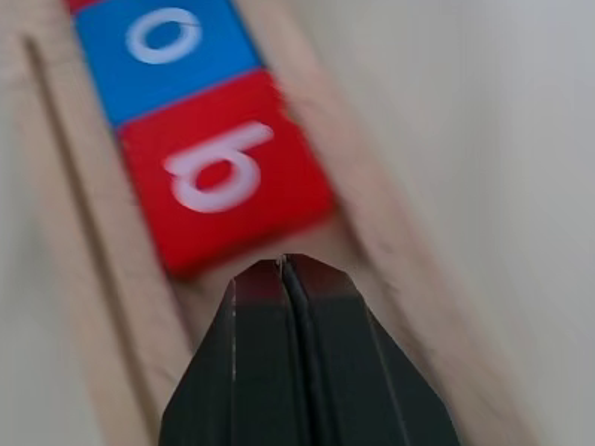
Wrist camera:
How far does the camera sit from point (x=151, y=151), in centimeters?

About 11.2 cm.

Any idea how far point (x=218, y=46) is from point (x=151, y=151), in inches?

About 1.0 in.

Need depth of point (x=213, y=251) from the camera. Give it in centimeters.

About 10.2 cm.

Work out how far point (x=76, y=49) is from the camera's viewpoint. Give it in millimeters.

About 126 mm.

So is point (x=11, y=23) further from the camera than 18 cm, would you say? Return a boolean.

False

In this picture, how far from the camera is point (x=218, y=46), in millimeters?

About 119 mm.

